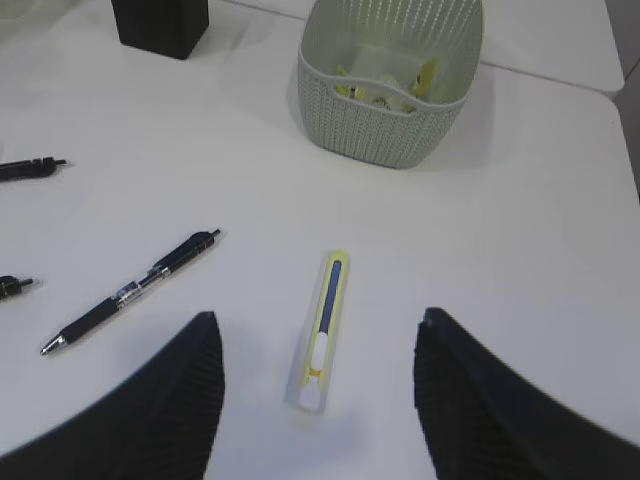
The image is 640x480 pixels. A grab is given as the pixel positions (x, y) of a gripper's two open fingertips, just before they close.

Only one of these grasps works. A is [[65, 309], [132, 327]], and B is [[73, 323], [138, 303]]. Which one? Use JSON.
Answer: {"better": "A", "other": "too_narrow"}

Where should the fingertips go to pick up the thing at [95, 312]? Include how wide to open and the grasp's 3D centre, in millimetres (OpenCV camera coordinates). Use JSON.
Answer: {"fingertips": [[124, 282], [142, 307]], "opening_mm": 26, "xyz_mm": [-137, 54, 360]}

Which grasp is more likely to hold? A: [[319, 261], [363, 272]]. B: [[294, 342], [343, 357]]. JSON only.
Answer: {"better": "B", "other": "off_balance"}

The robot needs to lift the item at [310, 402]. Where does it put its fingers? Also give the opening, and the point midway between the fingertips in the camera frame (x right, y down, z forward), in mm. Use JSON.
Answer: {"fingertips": [[299, 317], [349, 328]], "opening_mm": 38, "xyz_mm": [3, 76, 365]}

